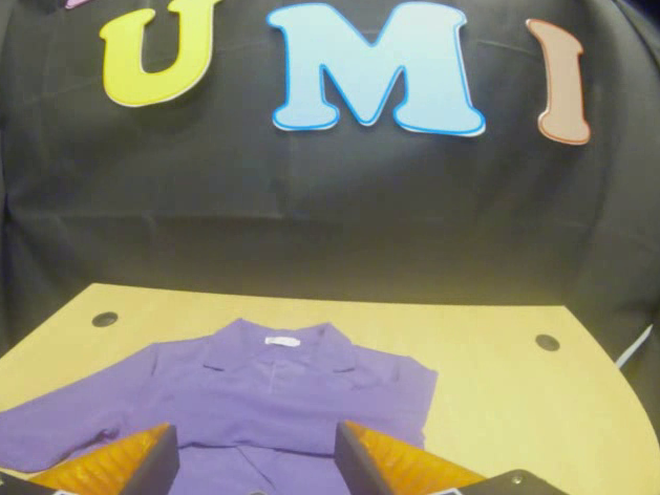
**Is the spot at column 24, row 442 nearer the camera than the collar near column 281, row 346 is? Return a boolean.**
true

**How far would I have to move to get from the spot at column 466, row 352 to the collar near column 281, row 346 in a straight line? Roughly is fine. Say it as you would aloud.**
three hundred ten millimetres

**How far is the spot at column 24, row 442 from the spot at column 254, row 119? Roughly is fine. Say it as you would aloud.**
six hundred seventy-five millimetres

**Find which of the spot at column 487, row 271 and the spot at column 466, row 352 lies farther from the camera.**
the spot at column 487, row 271

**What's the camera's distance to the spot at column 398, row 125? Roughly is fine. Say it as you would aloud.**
five hundred thirty-five millimetres

